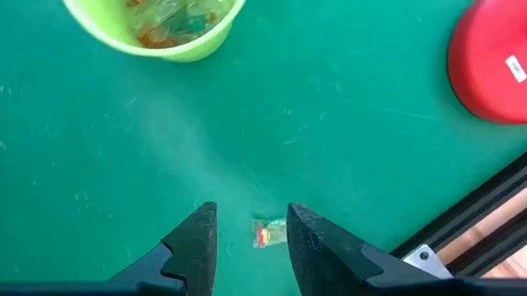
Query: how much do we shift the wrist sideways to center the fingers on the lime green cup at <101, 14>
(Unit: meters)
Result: 0.116 left
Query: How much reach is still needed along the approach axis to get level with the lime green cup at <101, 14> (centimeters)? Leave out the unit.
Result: 17.9
